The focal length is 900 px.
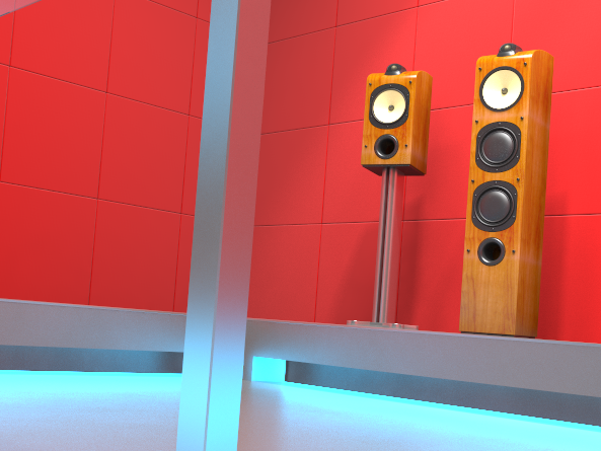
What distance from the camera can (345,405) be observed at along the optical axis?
9.15 ft

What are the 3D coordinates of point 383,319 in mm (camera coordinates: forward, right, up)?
(3544, 325, -371)

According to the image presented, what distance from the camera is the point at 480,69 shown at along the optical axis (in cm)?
330

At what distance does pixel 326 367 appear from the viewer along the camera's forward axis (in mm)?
3585

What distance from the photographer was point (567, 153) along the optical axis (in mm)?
3657

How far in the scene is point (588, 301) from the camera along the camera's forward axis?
3509 mm

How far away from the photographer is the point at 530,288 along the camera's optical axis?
3.23 m

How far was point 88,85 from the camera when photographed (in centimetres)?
412

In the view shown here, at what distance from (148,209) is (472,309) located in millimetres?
1804

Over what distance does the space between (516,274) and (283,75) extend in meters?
2.13

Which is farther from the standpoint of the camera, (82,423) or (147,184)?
(147,184)

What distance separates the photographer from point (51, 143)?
3.96 metres

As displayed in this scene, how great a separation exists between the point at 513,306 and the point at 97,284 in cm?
194

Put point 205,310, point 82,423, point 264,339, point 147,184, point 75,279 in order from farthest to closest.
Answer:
point 147,184 > point 75,279 > point 264,339 > point 82,423 > point 205,310

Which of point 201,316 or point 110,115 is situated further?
point 110,115

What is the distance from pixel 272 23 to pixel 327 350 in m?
2.26

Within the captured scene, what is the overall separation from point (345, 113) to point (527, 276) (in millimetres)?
1594

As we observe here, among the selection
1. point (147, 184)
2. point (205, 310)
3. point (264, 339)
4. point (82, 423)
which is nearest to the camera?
point (205, 310)

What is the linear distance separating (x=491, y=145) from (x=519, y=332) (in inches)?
26.2

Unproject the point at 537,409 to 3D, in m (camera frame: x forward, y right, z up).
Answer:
(2.95, 0.77, -0.60)

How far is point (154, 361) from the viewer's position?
360 cm

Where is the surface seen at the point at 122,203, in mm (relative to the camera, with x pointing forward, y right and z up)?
(4235, -847, 106)

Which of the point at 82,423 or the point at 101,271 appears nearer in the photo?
the point at 82,423
